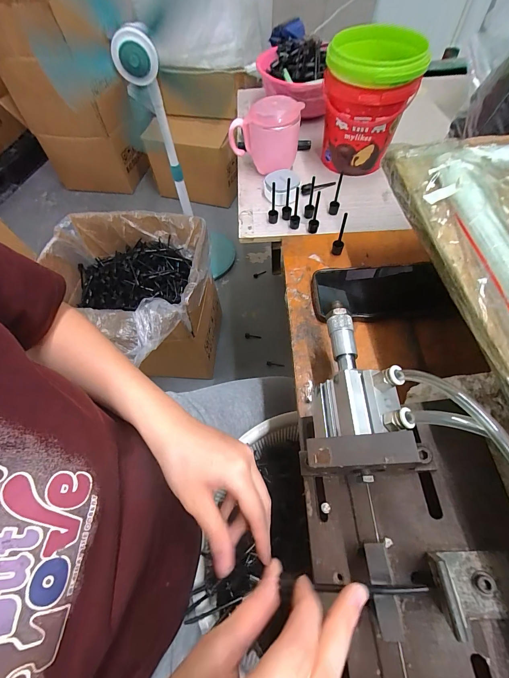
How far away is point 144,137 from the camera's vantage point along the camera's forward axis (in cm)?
139.5

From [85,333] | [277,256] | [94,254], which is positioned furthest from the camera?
[277,256]

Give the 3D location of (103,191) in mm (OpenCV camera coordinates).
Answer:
(-878, -859, 1756)

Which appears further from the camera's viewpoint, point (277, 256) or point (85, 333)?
point (277, 256)

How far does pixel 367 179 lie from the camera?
516 millimetres

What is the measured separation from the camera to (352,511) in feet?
0.809

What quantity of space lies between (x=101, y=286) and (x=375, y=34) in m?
0.845

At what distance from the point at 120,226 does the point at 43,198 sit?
1.317 m

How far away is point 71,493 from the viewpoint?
0.183 meters

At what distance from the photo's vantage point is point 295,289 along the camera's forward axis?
1.301 feet

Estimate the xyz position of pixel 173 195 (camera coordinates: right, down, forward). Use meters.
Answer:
(-0.445, -0.784, 1.648)

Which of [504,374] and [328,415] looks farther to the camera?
[328,415]

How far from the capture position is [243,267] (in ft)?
4.562

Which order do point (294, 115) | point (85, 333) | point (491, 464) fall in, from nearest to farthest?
point (491, 464)
point (85, 333)
point (294, 115)

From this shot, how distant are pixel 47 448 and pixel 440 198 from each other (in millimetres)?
354

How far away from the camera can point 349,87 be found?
16.12 inches

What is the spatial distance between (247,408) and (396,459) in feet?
1.139

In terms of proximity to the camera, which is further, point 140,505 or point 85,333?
point 85,333

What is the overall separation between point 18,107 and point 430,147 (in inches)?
76.73

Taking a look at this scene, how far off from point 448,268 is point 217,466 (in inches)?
9.55

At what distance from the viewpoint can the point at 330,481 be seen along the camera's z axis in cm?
26.2

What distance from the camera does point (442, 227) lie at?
25.5 centimetres

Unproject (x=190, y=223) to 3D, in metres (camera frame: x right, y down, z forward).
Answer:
(-0.186, -0.336, 0.874)
